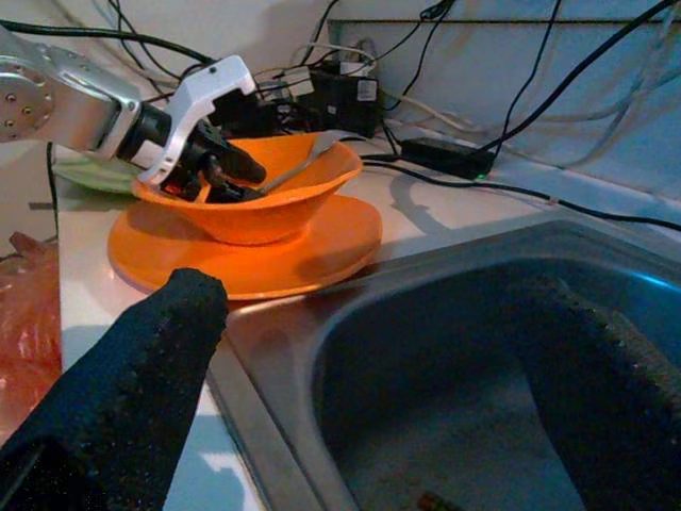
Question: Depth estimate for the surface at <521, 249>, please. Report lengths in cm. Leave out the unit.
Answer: 41.0

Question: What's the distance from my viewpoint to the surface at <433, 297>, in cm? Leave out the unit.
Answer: 36.1

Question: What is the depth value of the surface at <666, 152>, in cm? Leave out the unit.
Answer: 42.7

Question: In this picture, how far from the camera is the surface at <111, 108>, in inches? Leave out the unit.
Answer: 11.6

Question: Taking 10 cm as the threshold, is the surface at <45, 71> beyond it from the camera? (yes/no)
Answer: yes

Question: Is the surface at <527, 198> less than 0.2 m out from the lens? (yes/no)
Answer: no

